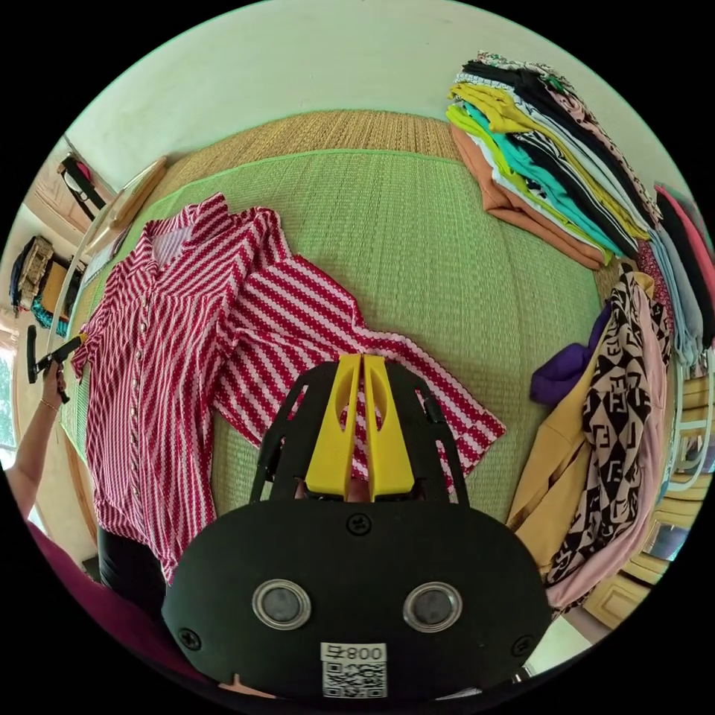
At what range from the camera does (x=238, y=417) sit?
20.0cm

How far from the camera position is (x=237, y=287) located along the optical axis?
0.223m

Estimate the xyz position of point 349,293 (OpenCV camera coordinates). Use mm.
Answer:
(-8, -75, 215)

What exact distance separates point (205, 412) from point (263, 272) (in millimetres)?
183

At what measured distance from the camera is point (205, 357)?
8.03 inches

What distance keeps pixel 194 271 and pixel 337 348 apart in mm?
270

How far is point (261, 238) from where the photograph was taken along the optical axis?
0.236 metres

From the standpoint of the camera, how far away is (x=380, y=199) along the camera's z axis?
25.1cm

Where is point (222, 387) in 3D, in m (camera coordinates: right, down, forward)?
(-0.157, 0.028, 0.210)

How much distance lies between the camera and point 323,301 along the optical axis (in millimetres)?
217

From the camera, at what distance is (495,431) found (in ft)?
0.605

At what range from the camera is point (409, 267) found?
23.3cm

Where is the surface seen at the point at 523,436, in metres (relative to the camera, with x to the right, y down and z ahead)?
(0.197, 0.086, 0.191)

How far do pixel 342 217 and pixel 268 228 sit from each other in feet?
0.348

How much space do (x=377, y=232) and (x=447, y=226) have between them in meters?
0.101

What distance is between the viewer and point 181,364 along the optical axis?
0.214m

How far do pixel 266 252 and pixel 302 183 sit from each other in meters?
0.164

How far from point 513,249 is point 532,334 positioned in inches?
5.11
